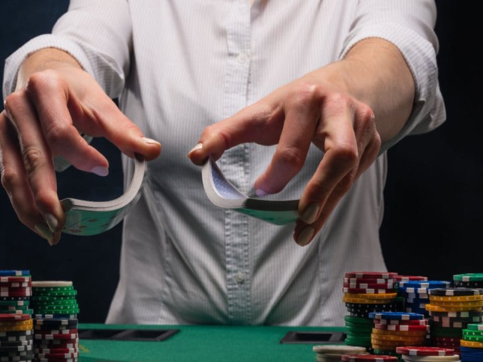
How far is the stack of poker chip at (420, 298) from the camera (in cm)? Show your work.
Edge pixels: (398, 286), (450, 286)
Actual size ~ 3.7 cm
Size in the image = 450 - 398 = 52 px
Focal length ~ 1210 px
Depth = focal length * actual size / size in the image = 1210 * 3.7 / 52 = 86.1 cm
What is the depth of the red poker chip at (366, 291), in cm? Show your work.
Edge pixels: (343, 290), (396, 292)
Actual size ~ 3.8 cm
Size in the image = sqrt((396 - 343)**2 + (292 - 290)**2) = 53 px
Depth = focal length * actual size / size in the image = 1210 * 3.8 / 53 = 86.8 cm
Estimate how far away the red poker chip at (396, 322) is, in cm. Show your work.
Edge pixels: (373, 322), (426, 322)
Actual size ~ 3.6 cm
Size in the image = 426 - 373 = 53 px
Depth = focal length * actual size / size in the image = 1210 * 3.6 / 53 = 82.2 cm
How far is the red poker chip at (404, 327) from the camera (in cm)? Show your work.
Edge pixels: (373, 327), (427, 328)
Actual size ~ 3.6 cm
Size in the image = sqrt((427 - 373)**2 + (328 - 327)**2) = 54 px
Depth = focal length * actual size / size in the image = 1210 * 3.6 / 54 = 80.7 cm
